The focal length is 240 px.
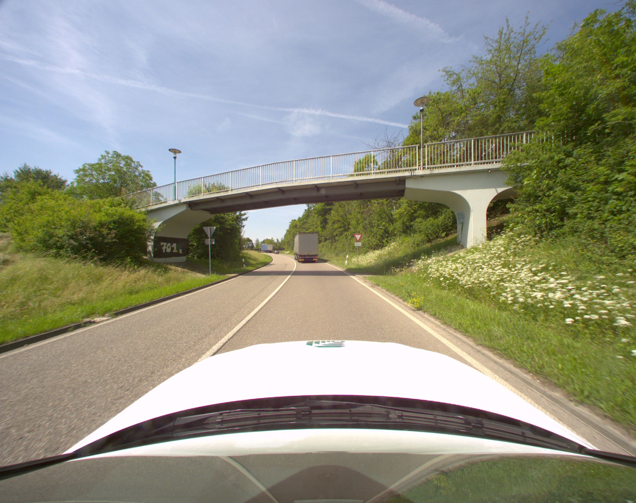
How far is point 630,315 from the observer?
3687 mm

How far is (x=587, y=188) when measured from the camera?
5.71 metres

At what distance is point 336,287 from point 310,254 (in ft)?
65.9

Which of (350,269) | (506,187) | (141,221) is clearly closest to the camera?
(506,187)

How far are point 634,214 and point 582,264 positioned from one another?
1334 millimetres

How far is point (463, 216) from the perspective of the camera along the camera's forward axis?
12.8 m

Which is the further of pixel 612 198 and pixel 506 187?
pixel 506 187

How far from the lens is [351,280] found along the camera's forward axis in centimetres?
1220

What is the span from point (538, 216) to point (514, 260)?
2.39 meters

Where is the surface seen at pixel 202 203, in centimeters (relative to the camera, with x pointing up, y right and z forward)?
(317, -831, 1654)

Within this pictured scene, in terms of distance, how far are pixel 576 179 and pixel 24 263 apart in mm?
19456

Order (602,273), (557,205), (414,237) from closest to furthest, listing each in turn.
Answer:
(602,273) → (557,205) → (414,237)

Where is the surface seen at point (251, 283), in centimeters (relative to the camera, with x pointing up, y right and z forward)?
(-169, -365, 1223)

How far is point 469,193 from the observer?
1137 centimetres

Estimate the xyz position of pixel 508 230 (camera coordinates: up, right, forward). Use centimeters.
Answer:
(69, 665, 851)

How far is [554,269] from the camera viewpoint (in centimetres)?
573

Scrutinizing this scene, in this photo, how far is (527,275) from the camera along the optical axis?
19.0ft

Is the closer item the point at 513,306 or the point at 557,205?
the point at 513,306

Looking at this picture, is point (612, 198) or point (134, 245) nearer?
point (612, 198)

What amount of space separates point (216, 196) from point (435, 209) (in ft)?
51.6

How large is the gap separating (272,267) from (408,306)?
20.1 metres

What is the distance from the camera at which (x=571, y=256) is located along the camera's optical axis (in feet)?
17.2

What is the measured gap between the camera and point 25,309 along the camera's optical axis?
606cm
